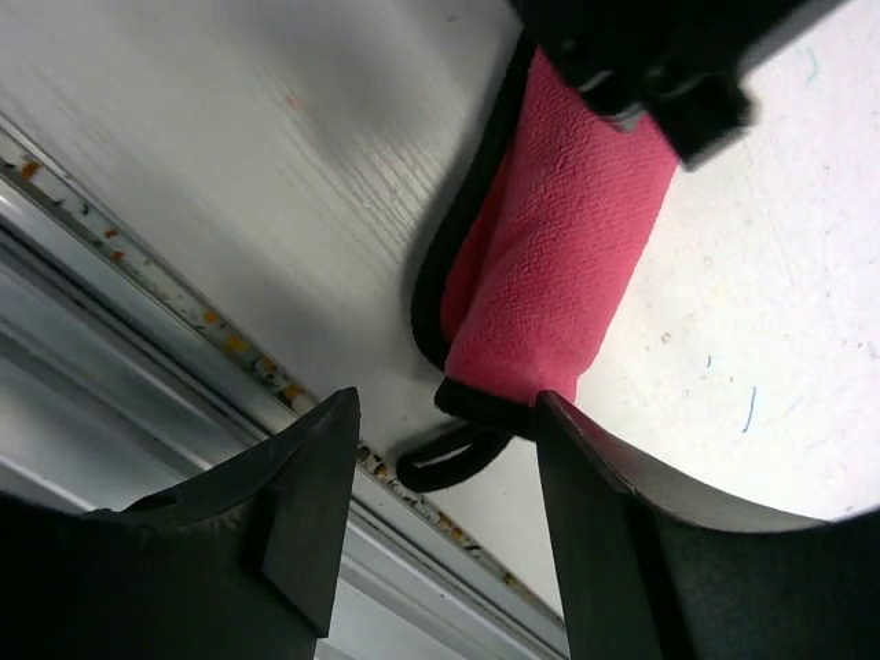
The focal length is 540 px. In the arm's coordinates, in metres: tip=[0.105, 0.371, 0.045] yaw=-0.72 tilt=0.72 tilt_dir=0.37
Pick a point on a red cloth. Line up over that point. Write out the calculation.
Red cloth: at (557, 239)
Going straight down, the gripper lands at: (438, 396)
Offset right in the image ≈ 0.031 m
Offset up in the image ≈ 0.043 m
Image right, in the arm's axes = (cos(yaw), sin(yaw)) = (cos(-0.72), sin(-0.72)) = (0.752, -0.659)
Image up, in the arm's axes = (-sin(yaw), cos(yaw)) = (0.659, 0.752)
Move = offset right * image right + offset up * image up = 0.031 * (0.752, -0.659) + 0.043 * (0.659, 0.752) = (0.052, 0.012) m
Goal = tip + move = (0.105, 0.371) + (0.052, 0.012) = (0.157, 0.383) m
Distance to move = sqrt(0.052^2 + 0.012^2) = 0.053 m
Lined up before the move (within 0.02 m)? 0.053 >= 0.02, so no
